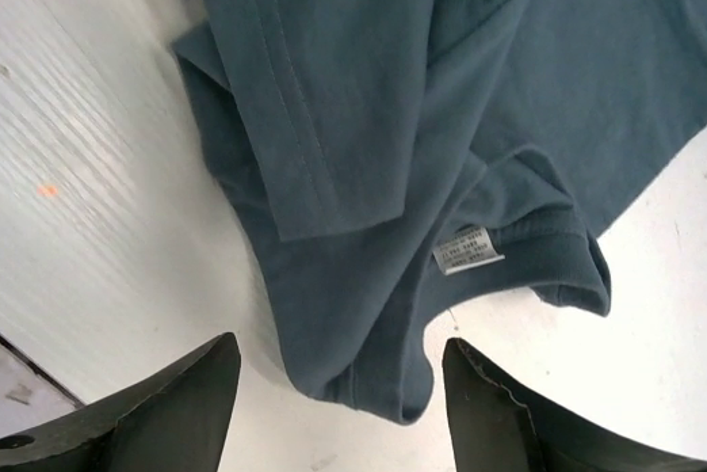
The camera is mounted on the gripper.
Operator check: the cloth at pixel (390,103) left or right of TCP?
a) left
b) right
b
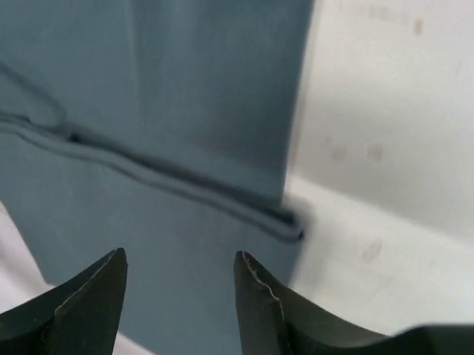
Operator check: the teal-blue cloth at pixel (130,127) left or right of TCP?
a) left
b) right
a
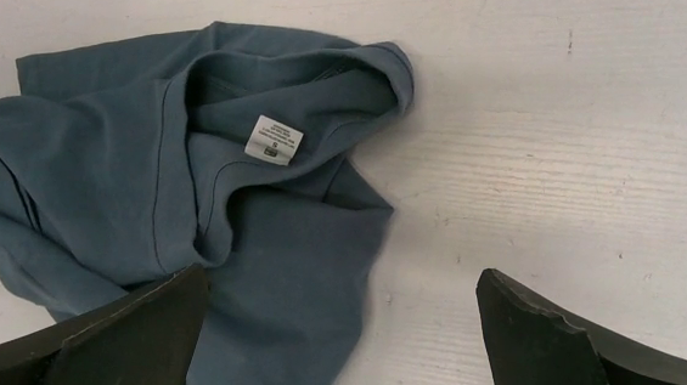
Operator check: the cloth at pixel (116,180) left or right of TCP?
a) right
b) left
b
